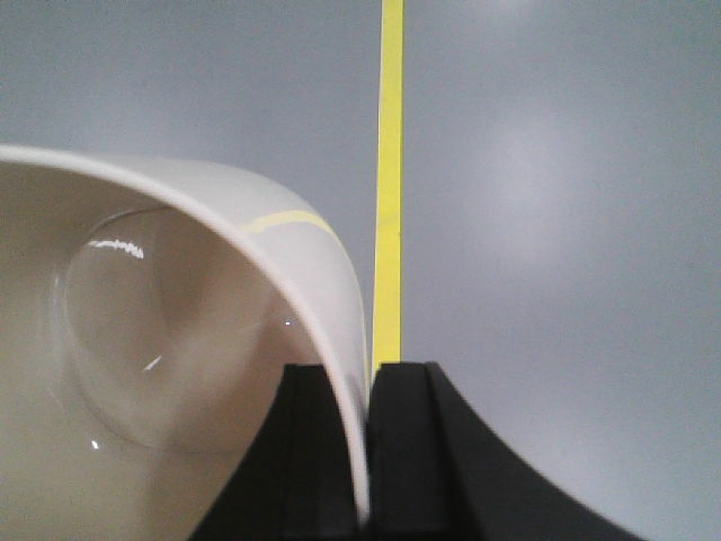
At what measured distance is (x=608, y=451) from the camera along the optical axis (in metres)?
1.046

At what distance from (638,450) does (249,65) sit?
1.072m

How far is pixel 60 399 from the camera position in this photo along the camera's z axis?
19.5 centimetres

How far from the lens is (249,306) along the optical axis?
189 mm

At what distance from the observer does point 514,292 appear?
1185 millimetres

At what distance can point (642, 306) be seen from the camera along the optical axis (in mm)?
1123

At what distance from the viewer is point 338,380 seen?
0.088m

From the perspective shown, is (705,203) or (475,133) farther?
(475,133)

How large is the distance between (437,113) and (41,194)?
1.322 meters

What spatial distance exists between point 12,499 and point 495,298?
1099 mm

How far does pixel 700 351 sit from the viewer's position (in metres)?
0.912

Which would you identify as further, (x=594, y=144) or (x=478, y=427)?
(x=594, y=144)

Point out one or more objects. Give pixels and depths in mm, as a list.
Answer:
- white bin [169, 338]: 200 mm

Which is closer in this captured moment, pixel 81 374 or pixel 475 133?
pixel 81 374

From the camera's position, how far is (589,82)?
138.3 cm

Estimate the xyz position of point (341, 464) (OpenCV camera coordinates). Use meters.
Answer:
(-0.003, 0.032, 0.083)

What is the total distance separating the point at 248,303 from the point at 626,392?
1.063 m

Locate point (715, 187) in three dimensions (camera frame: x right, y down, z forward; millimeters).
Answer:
(682, -123, 1078)
